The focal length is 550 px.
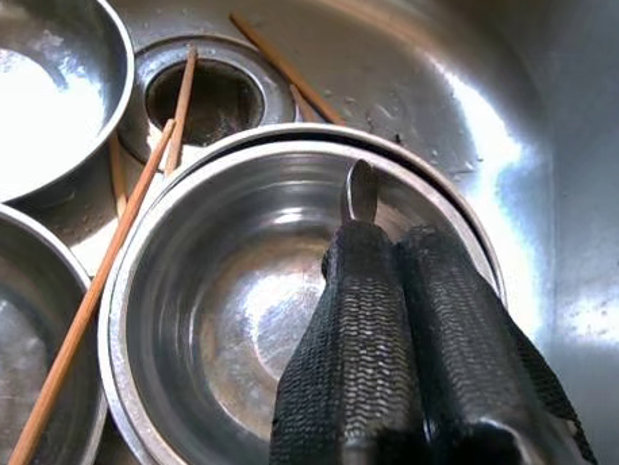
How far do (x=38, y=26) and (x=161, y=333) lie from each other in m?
0.200

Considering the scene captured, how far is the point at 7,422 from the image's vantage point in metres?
0.217

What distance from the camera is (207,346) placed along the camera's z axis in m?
0.223

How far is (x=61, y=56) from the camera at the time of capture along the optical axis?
302 millimetres

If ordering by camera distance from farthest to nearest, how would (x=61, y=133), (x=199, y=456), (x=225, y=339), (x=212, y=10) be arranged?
(x=212, y=10), (x=61, y=133), (x=225, y=339), (x=199, y=456)

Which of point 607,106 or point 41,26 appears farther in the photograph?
point 41,26

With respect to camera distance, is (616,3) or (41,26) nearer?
(616,3)

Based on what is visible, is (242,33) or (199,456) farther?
(242,33)

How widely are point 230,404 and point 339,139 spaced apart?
0.114 metres

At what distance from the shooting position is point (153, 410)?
0.190 m

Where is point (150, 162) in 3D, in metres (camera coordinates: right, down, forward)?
(-0.081, -0.036, 0.286)

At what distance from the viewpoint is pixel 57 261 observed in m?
0.221

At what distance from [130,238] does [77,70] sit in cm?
14.6

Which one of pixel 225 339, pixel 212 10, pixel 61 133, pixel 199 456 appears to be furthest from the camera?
pixel 212 10

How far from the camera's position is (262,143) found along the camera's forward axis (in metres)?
0.223

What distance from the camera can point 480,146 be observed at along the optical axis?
31.2 cm

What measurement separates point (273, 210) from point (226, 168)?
2.9 cm

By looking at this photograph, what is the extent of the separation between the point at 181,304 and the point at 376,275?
162 millimetres

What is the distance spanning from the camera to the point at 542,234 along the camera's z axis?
27.0 centimetres

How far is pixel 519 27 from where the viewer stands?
0.289m

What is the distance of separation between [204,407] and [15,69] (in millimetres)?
210

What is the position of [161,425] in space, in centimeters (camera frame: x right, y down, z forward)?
(-4.9, 6.3, 18.8)

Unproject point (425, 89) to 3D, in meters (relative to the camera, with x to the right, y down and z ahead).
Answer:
(0.071, -0.088, 0.326)
